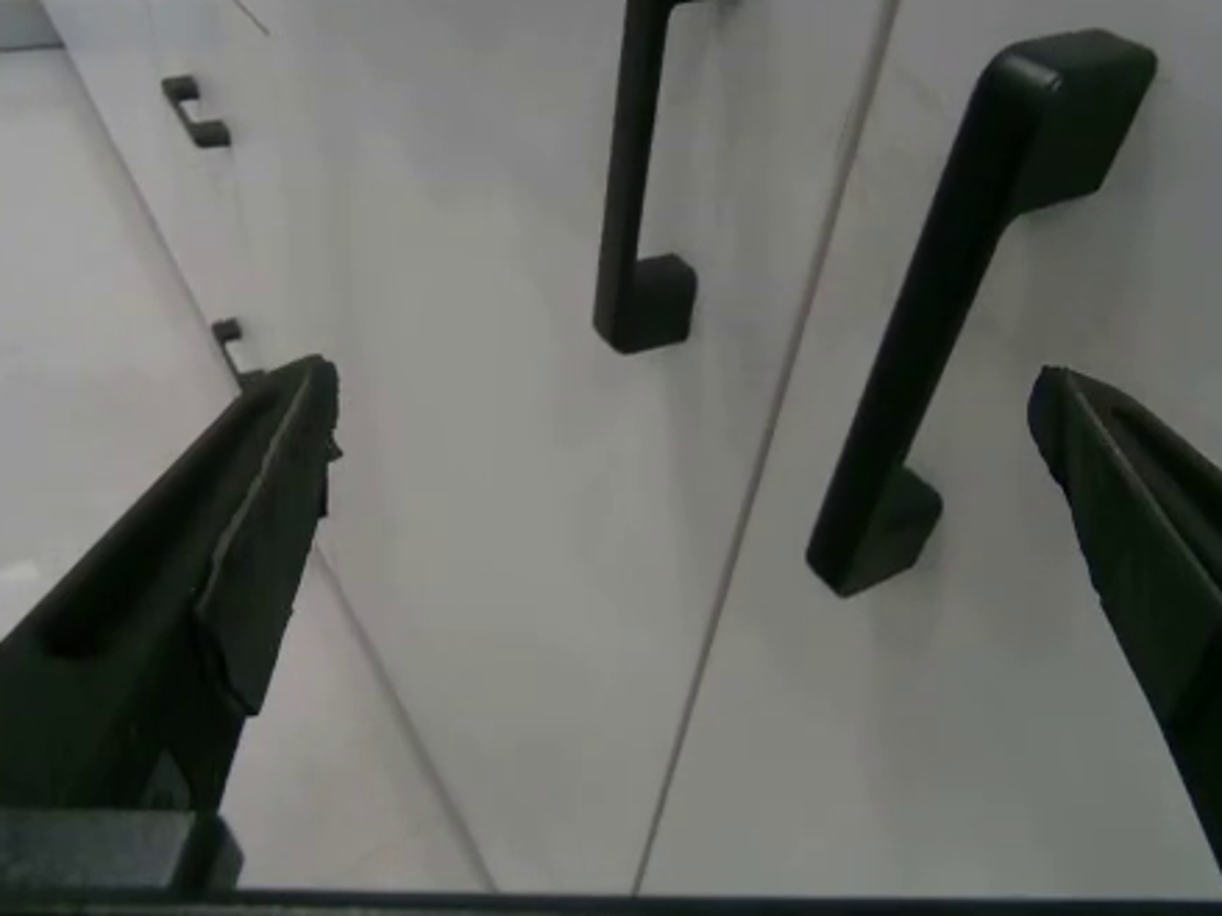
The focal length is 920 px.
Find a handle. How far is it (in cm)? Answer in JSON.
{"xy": [1061, 84], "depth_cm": 11.8}
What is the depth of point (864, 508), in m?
0.163
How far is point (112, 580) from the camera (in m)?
0.086
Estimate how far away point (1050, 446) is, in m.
0.123
